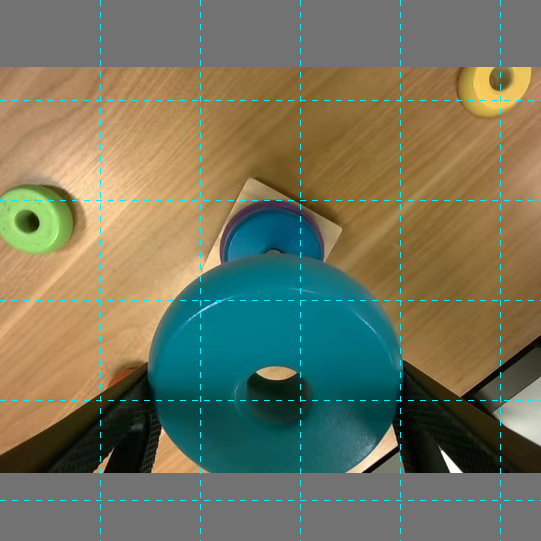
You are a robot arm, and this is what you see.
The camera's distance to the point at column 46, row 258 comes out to 27.2 centimetres.
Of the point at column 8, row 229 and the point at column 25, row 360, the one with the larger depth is the point at column 25, row 360.
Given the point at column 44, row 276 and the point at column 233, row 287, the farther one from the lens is the point at column 44, row 276.
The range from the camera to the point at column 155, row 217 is 26.9 centimetres.
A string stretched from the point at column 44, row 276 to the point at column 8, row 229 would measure 4.6 centimetres.
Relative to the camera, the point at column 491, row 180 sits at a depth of 27.8 centimetres.
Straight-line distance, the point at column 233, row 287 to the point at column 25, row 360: 31.9 centimetres.
